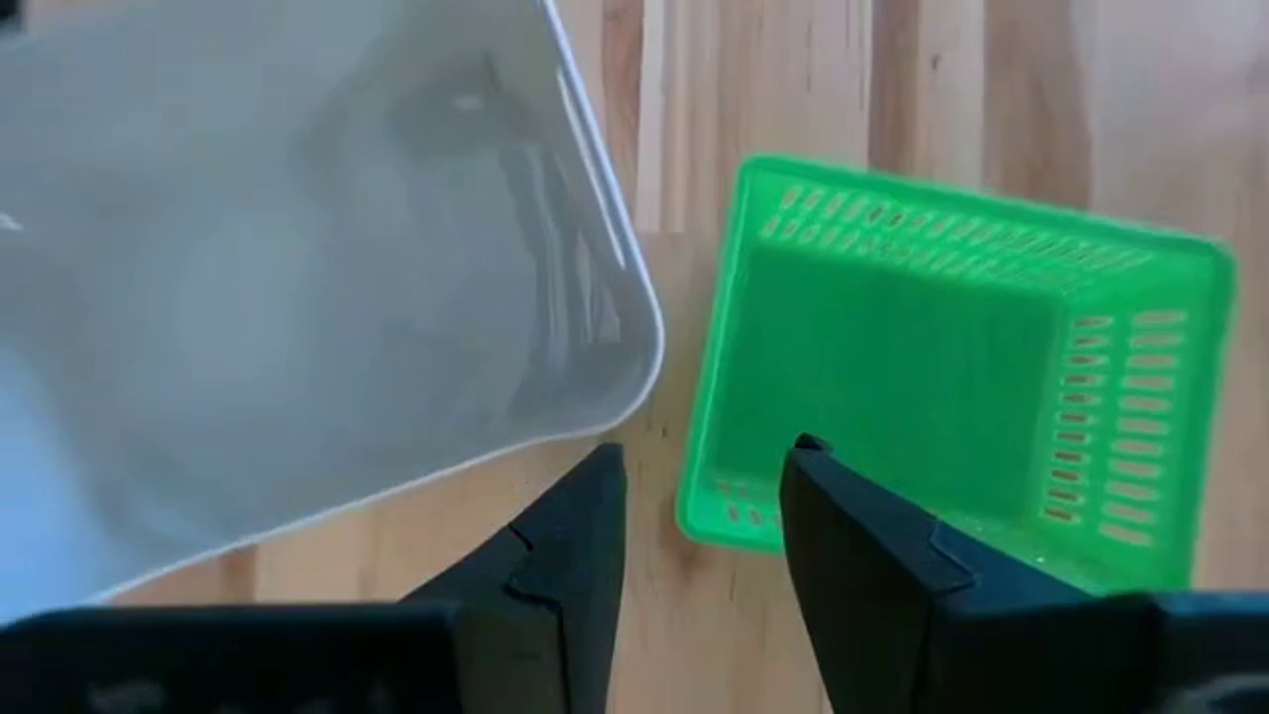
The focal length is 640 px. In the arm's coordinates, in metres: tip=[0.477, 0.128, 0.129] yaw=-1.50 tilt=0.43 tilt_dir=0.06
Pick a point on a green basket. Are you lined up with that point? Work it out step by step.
Green basket: pixel (972, 334)
Spot straight below the gripper: (671, 435)
Error right in the image ~ 0.115 m
Error up in the image ~ 0.038 m
Image right, in the arm's axes = (cos(yaw), sin(yaw)) = (cos(-1.50), sin(-1.50)) = (0.071, -0.997)
Image up, in the arm's axes = (-sin(yaw), cos(yaw)) = (0.997, 0.071)
Move = error right * image right + error up * image up = 0.115 * (0.071, -0.997) + 0.038 * (0.997, 0.071) = (0.046, -0.112) m
Target = tip + move = (0.477, 0.128) + (0.046, -0.112) = (0.523, 0.016) m
Length of the move = sqrt(0.046**2 + (-0.112)**2) = 0.121 m
Lined up (within 0.02 m)? 0.121 >= 0.02, so no
